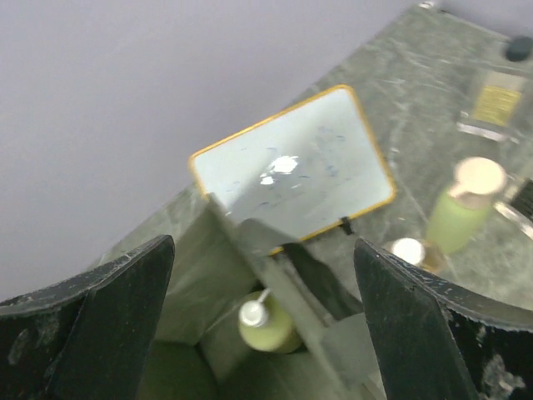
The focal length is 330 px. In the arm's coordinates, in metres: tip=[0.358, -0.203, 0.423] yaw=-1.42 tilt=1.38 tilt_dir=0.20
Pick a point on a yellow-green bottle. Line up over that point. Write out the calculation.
Yellow-green bottle: pixel (463, 206)
Where the gripper would land: (308, 299)
Gap right in the image: about 0.174 m
Gap up in the image: about 0.132 m
Image right, in the arm's axes = (cos(yaw), sin(yaw)) = (cos(-1.42), sin(-1.42)) = (0.150, -0.989)
Image up, in the arm's axes = (-sin(yaw), cos(yaw)) = (0.989, 0.150)
Move = gap right * image right + gap up * image up = 0.174 * (0.150, -0.989) + 0.132 * (0.989, 0.150) = (0.157, -0.152) m
New position = tip + move = (0.358, -0.203) + (0.157, -0.152) = (0.515, -0.355) m
Length of the move = sqrt(0.157^2 + (-0.152)^2) = 0.219 m
Already lined up (within 0.02 m)? 0.219 >= 0.02, so no
